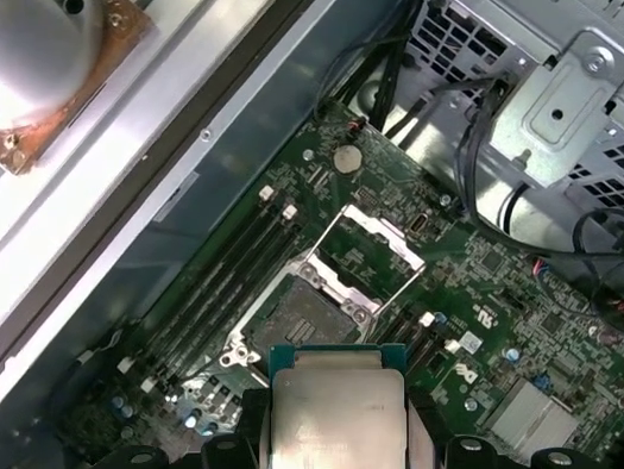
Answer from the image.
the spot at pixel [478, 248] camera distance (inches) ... 12.9
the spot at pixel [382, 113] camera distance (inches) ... 13.5
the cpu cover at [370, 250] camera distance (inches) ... 12.9
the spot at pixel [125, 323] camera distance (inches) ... 12.6
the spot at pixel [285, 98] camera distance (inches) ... 10.1
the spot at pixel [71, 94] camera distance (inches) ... 13.5
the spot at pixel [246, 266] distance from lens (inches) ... 12.8
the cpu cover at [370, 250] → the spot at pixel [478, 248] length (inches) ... 3.0
